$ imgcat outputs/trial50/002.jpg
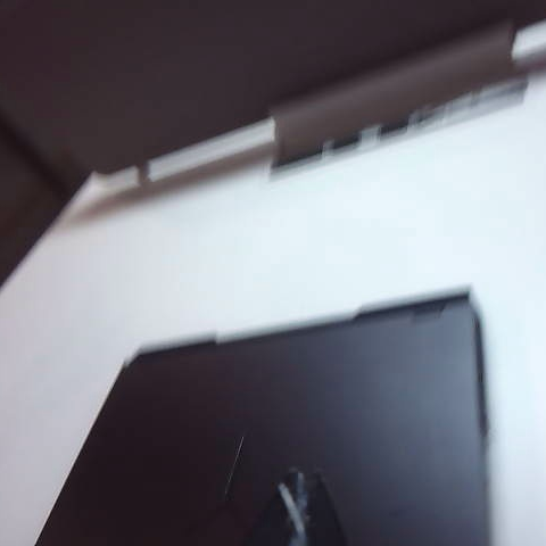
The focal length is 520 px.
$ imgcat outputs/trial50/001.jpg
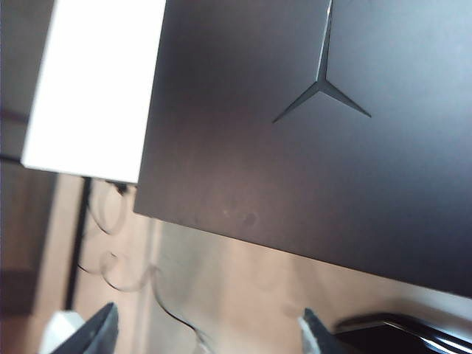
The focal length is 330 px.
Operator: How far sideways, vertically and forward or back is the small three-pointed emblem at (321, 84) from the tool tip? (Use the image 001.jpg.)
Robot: 5.2 centimeters to the right, 2.6 centimeters up and 13.0 centimeters forward
